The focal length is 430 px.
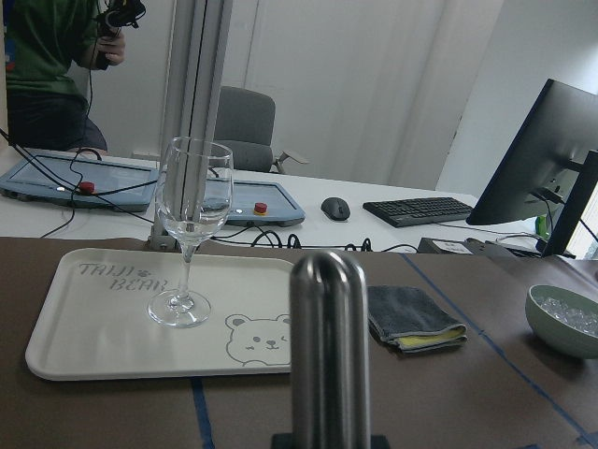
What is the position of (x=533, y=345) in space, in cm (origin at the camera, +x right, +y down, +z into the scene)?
(32.9, 16.6, 60.9)

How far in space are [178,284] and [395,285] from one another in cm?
34.1

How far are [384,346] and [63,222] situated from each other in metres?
0.650

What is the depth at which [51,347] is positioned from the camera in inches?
16.16

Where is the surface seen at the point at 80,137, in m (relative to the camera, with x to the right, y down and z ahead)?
(-0.685, -0.279, 1.360)

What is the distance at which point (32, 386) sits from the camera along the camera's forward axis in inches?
14.50

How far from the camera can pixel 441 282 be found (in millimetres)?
727

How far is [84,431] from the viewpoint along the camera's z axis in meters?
0.342

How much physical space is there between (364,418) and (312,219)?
3.403 feet

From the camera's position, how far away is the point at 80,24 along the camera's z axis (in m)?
1.319

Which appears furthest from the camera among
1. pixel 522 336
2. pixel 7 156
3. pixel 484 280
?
pixel 7 156

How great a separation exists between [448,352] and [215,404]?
30.6 centimetres

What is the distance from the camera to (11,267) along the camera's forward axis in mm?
507

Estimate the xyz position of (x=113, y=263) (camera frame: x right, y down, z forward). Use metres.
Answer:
(-0.240, 0.047, 0.560)

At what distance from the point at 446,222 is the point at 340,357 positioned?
132.2 centimetres

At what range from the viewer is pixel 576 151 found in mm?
1020

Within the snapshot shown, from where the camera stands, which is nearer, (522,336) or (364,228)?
(522,336)

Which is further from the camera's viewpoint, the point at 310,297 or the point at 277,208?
the point at 277,208

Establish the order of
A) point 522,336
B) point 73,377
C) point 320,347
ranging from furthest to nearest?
point 522,336
point 73,377
point 320,347

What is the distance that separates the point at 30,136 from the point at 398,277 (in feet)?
3.888

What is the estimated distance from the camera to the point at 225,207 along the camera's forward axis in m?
0.447

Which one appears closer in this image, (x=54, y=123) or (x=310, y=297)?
(x=310, y=297)

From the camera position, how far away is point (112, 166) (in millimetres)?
1095
